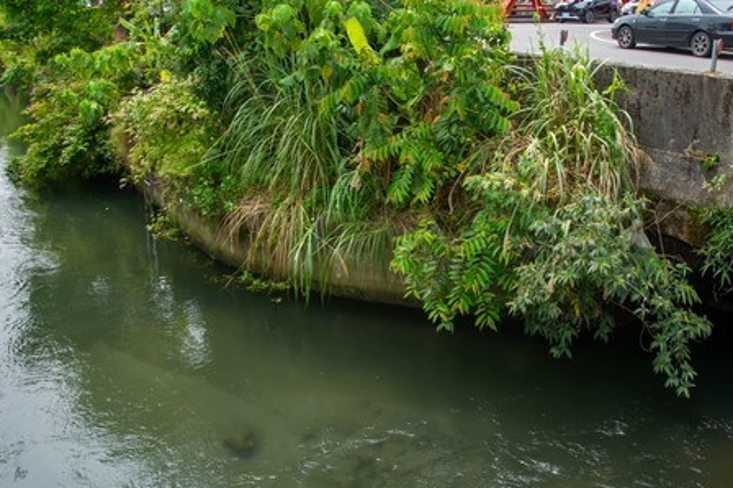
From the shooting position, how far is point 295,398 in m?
7.98

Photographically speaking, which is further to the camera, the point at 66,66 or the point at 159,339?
the point at 66,66

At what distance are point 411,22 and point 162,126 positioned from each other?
4356 mm

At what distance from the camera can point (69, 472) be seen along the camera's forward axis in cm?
668

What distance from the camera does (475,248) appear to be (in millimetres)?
7853

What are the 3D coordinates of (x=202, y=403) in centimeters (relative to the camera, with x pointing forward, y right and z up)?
(786, -159, -154)

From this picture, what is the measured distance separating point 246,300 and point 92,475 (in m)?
3.93

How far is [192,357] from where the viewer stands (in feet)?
28.9

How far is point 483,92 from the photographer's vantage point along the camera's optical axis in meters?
8.44

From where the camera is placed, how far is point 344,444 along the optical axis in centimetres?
711

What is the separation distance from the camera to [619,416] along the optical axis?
756 centimetres

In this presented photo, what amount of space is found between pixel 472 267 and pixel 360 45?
2607 millimetres

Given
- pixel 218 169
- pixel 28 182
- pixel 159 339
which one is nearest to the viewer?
pixel 159 339

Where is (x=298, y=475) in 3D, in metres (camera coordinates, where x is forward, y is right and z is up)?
(6.67, -0.56, -1.90)

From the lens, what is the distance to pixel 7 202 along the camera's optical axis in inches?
589

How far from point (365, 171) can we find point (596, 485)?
4.35 metres

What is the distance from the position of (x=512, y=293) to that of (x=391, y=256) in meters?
1.67

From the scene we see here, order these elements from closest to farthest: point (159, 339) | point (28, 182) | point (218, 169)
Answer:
point (159, 339), point (218, 169), point (28, 182)

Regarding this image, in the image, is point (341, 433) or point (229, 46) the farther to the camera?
point (229, 46)

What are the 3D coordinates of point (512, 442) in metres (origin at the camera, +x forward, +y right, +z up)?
(7.17, 1.28, -1.74)

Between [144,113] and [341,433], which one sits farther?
[144,113]

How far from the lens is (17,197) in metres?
15.3

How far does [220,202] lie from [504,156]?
13.4ft
